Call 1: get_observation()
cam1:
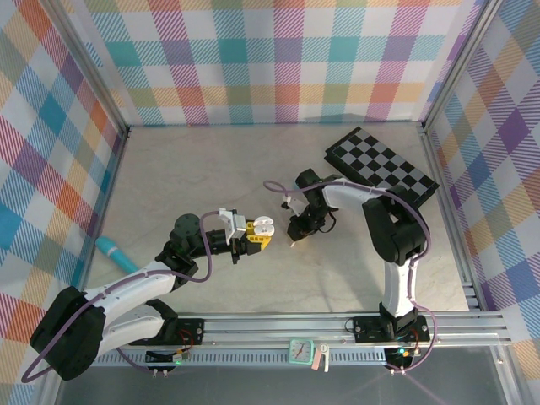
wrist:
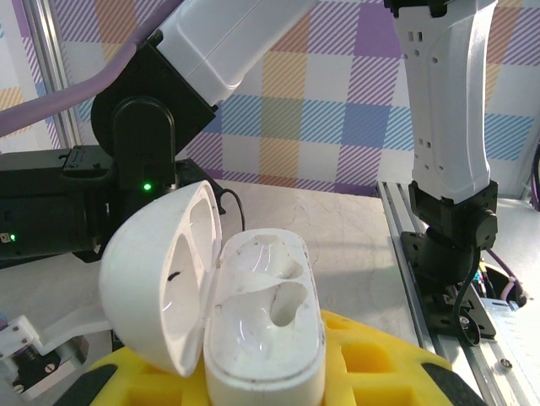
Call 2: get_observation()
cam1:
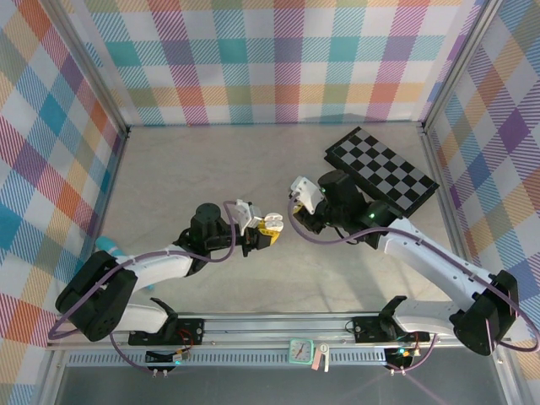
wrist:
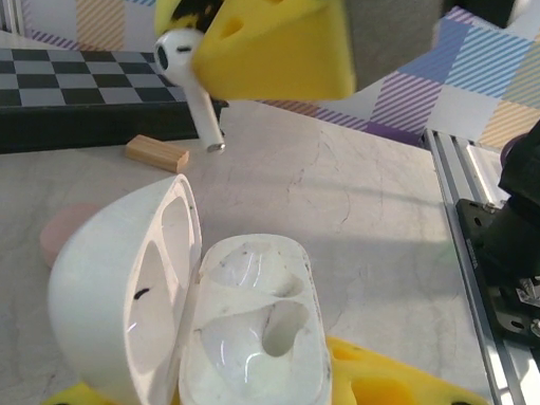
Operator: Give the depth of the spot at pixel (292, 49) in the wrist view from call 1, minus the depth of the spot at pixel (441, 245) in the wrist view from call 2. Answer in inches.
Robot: 8.5 inches
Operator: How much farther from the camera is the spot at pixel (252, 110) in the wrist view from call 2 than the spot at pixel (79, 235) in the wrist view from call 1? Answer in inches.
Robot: 15.0 inches
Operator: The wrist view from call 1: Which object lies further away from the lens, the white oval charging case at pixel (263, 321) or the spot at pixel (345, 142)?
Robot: The spot at pixel (345, 142)
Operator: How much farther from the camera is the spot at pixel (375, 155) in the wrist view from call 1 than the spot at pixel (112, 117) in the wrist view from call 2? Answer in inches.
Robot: 10.7 inches
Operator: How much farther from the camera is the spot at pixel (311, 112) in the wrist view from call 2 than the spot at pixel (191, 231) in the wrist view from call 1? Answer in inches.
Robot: 24.8 inches
